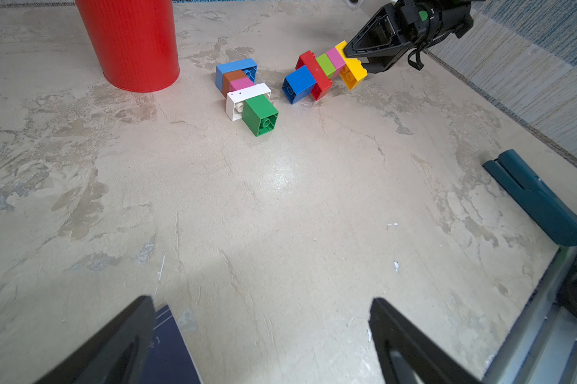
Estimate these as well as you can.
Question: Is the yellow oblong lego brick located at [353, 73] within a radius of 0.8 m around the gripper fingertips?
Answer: yes

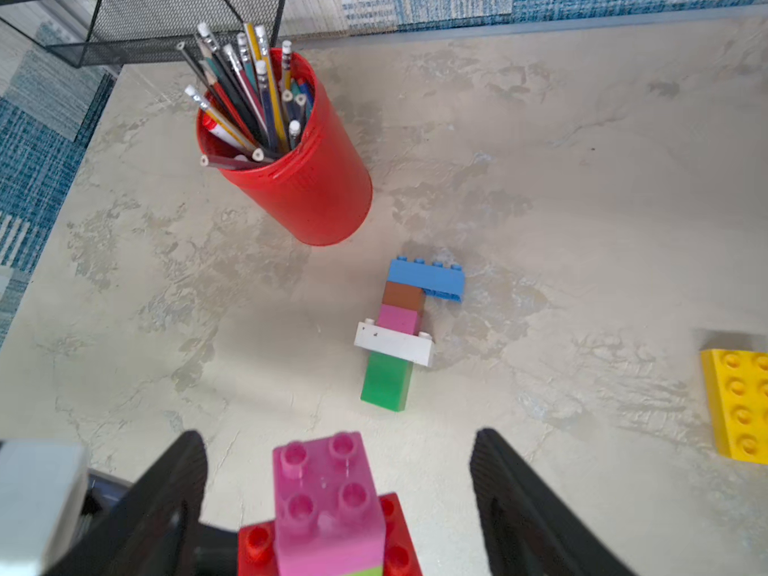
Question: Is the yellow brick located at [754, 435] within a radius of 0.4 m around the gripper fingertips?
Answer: yes

